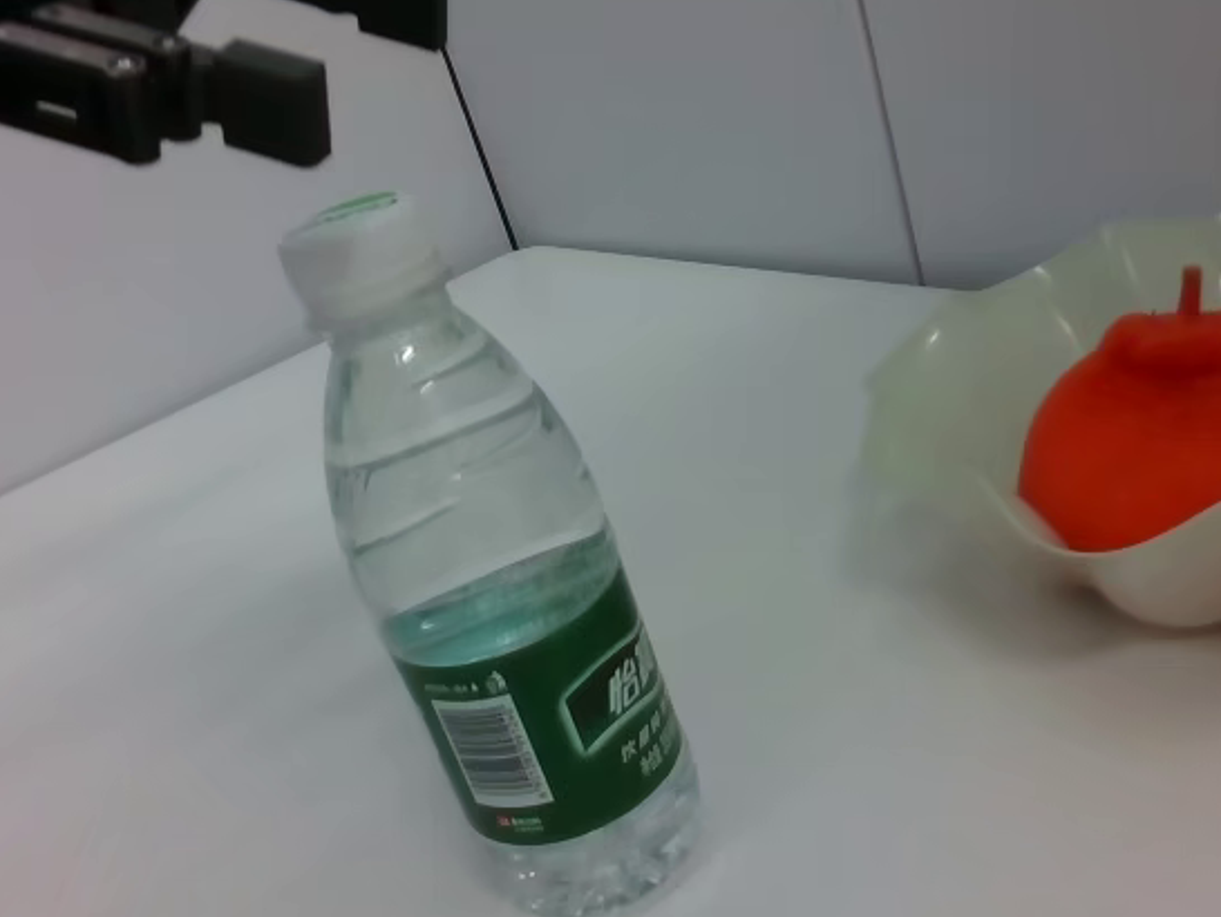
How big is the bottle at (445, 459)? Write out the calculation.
True size ≈ 17.7 cm
Endpoints: (349, 204), (615, 904)
Size in the image = √((615 - 349)² + (904 - 204)²) = 749 px
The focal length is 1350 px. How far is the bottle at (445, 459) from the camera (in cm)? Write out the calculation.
Distance from the camera = focal length × true size / size in the image = 1350 × 17.7 / 749 = 31.9 cm
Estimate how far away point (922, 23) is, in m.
0.585
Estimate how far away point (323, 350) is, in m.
0.875
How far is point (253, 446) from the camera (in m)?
0.745
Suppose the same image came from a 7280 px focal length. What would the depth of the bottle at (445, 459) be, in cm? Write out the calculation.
Distance from the camera = focal length × true size / size in the image = 7280 × 17.7 / 749 = 172.0 cm
